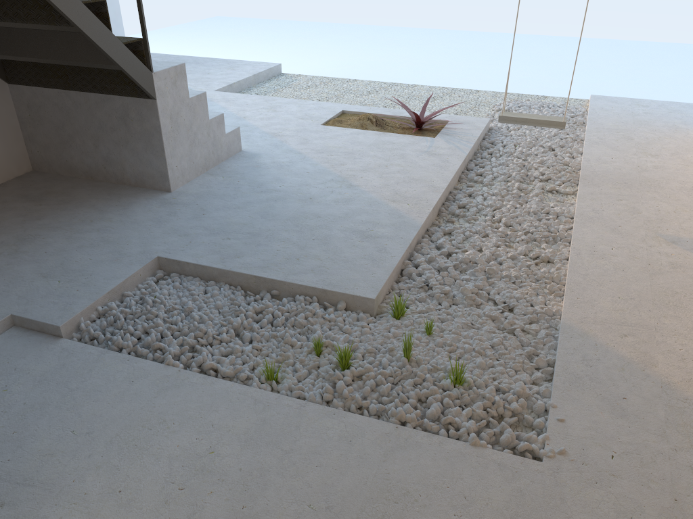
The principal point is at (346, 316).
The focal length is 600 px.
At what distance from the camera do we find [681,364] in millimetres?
2472

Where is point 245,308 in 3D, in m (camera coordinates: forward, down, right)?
(2.81, -0.03, -0.48)

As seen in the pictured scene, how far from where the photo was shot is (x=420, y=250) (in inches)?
134

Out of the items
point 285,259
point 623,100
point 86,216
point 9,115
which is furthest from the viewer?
point 623,100

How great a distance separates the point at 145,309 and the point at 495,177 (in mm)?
2804

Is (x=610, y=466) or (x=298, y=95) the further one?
(x=298, y=95)

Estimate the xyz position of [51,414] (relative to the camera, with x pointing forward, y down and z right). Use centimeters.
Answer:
(219, 36, -108)

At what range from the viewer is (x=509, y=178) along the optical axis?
4.38 m

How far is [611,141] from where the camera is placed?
5058mm

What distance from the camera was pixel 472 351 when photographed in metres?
2.57

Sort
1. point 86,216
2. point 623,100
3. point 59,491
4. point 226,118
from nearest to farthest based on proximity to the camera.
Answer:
point 59,491 < point 86,216 < point 226,118 < point 623,100

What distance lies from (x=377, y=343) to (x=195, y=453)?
94 cm

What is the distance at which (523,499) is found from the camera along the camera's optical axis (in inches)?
74.0

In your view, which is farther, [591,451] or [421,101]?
[421,101]

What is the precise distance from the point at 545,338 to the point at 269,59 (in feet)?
35.2

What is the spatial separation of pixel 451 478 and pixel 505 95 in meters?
3.23

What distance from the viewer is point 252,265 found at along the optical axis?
3038 mm

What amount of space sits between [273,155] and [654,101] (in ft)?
14.1

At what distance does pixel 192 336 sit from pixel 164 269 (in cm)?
71

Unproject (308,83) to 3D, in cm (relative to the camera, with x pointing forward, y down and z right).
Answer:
(709, -276, -45)

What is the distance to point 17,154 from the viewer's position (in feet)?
13.3

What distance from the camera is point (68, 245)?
10.5ft

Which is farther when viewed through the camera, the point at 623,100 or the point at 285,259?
the point at 623,100
